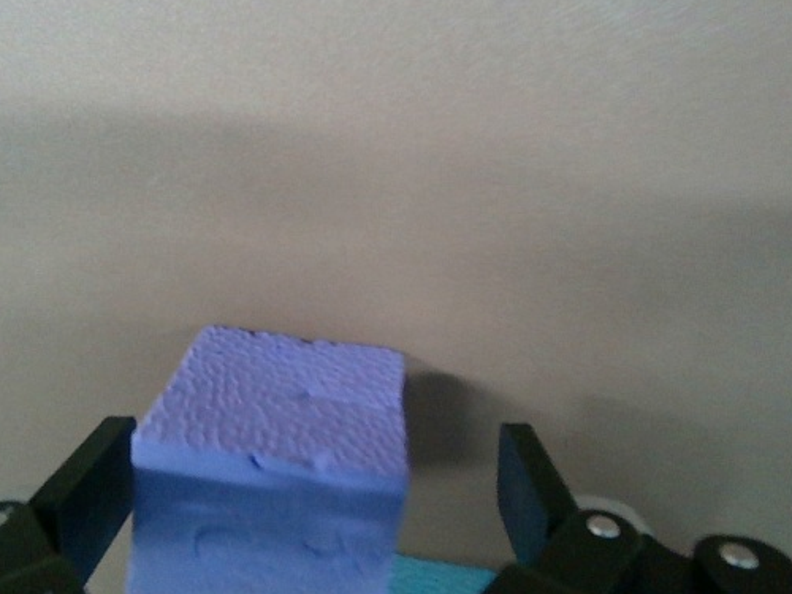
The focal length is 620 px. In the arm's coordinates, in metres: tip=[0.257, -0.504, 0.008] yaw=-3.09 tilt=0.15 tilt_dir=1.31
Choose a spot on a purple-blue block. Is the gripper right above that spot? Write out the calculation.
Purple-blue block: at (270, 461)
Going straight down, the gripper lands at: (319, 454)
Offset right in the image ~ -0.005 m
Offset up in the image ~ 0.025 m
Image right, in the arm's axes = (cos(yaw), sin(yaw)) = (cos(-3.09), sin(-3.09)) = (-0.999, -0.052)
Image up, in the arm's axes = (-sin(yaw), cos(yaw)) = (0.052, -0.999)
Move = offset right * image right + offset up * image up = -0.005 * (-0.999, -0.052) + 0.025 * (0.052, -0.999) = (0.006, -0.025) m
Goal = tip + move = (0.257, -0.504) + (0.006, -0.025) = (0.263, -0.529) m
Length of the move = sqrt(0.006**2 + (-0.025)**2) = 0.026 m
Lined up (within 0.02 m)? 0.026 >= 0.02, so no
